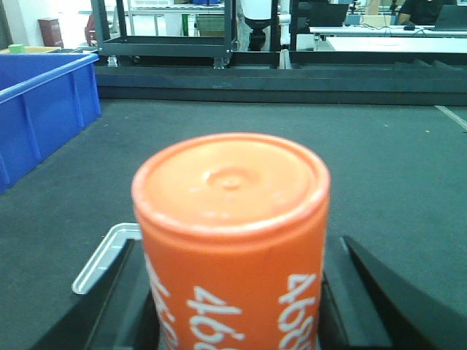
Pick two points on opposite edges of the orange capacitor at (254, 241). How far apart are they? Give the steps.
Actual span ≈ 3.9 cm
Edge pixels: (142, 241), (325, 241)
Apparent span = 325 - 142 = 183 px
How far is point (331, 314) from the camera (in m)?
0.079
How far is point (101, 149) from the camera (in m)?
0.849
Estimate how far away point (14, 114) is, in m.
0.690
